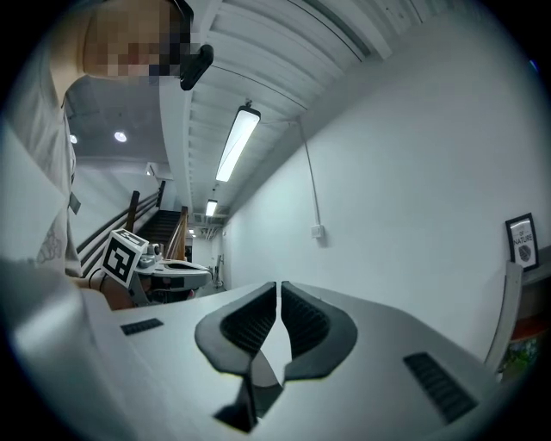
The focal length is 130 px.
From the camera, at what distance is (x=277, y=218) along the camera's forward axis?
1.41 m

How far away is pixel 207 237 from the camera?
452.8 centimetres

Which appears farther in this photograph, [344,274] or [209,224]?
[209,224]

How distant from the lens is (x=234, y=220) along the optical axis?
3.04m

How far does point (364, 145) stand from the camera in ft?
2.10

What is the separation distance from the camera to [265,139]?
1.51 metres

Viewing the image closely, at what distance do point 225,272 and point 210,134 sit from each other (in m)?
3.45

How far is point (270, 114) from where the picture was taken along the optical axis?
1.17 m

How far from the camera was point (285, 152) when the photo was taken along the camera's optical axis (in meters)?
1.39

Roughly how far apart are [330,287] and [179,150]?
199.1 centimetres

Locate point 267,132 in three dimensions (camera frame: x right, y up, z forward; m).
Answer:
(-0.127, 1.044, 1.406)

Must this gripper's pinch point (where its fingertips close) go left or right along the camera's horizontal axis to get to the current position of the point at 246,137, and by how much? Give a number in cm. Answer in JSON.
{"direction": "left", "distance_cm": 27.6}

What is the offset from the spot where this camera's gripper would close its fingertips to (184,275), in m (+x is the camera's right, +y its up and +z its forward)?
(-0.146, -0.040, 0.071)

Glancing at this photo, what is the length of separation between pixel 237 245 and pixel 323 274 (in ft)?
7.14

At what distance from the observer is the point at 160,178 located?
4.09 metres

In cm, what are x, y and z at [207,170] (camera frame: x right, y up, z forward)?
(-121.2, 83.2, 200.1)

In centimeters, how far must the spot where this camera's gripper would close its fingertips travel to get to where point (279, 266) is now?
127.5

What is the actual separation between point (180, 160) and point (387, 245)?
2168 millimetres

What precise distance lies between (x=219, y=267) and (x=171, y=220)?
226.1cm

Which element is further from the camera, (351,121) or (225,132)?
(225,132)

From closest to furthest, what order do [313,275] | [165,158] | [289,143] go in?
[313,275] < [289,143] < [165,158]

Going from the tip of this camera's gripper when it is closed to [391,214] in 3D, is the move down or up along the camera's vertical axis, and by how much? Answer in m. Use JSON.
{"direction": "up", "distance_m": 0.071}

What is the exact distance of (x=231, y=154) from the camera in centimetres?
125.8

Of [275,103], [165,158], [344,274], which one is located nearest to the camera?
[344,274]

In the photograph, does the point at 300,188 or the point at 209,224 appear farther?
the point at 209,224

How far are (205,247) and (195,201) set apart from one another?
2.28 metres

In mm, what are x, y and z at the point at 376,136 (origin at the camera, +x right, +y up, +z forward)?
(568, 473, 570)
